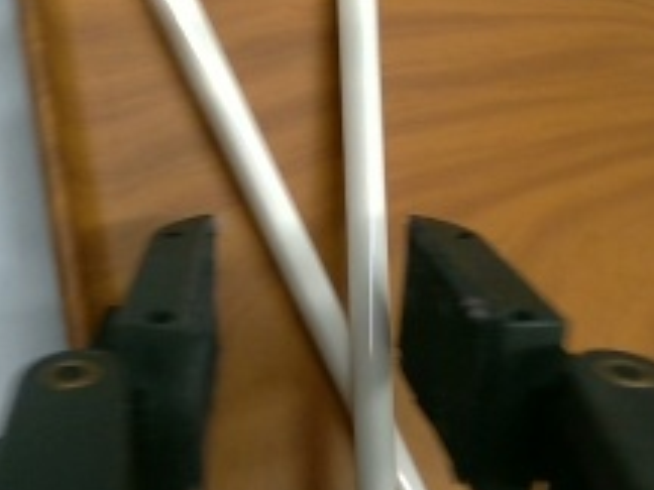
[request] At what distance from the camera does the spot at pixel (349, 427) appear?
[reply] 0.12 metres
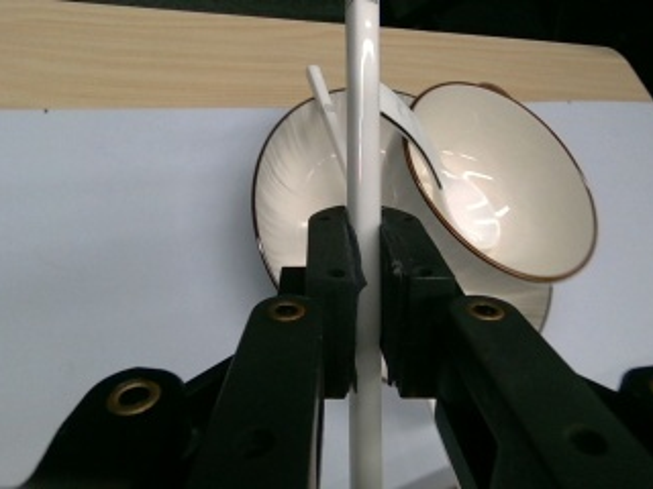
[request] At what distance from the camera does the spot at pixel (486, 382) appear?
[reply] 0.06 metres
